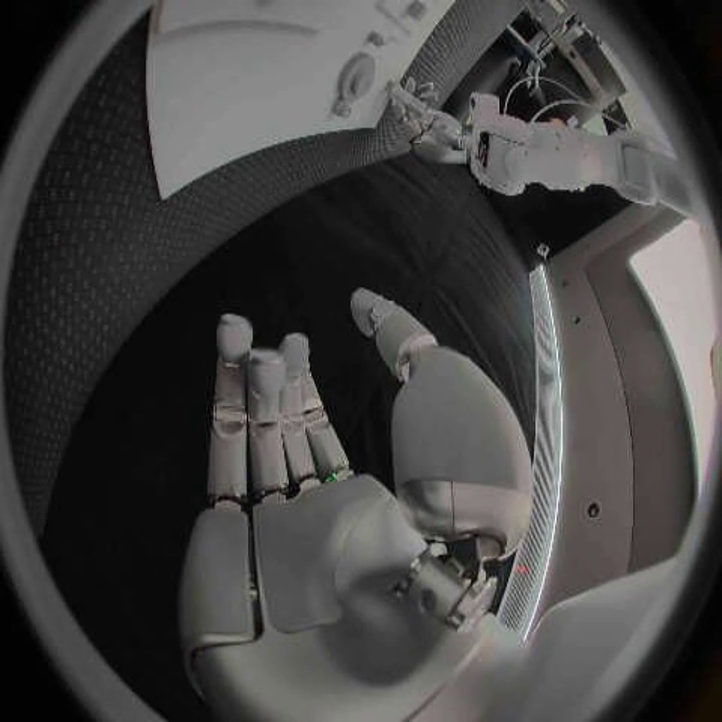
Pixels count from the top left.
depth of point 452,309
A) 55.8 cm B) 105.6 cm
B
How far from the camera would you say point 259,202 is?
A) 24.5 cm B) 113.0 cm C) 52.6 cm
A
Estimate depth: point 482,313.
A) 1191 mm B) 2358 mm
A
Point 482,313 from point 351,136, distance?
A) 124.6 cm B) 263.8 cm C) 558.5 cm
A
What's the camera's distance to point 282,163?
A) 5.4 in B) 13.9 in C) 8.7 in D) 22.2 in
C
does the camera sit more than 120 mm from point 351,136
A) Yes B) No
A
